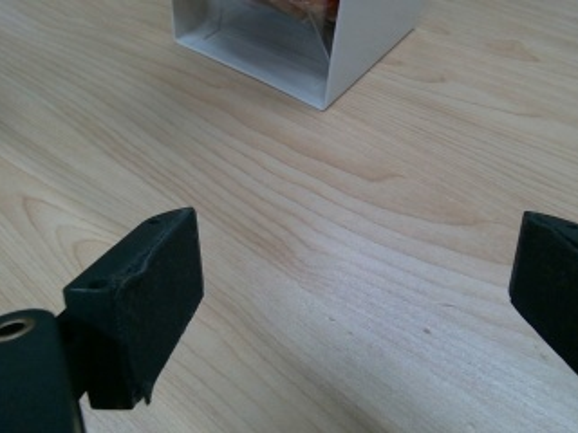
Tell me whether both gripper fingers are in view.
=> Yes, both are visible.
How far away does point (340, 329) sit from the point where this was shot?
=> Approx. 16.5 cm
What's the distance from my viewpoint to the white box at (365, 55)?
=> Approx. 25.1 cm
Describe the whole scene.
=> Two dark gripper fingers reach in from the left and right sides, above a pale surface with a wood-grain pattern. At the top, a white box is partly in view with its open side showing, and something reddish is inside it. The area between the fingers is empty.
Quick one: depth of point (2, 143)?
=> Approx. 24.2 cm
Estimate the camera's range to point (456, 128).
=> Approx. 23.0 cm
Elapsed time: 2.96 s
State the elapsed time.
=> The elapsed time is 2.96 s.
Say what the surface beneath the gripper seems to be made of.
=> It seems to be made of light-coloured wood or a wood-grain laminate.
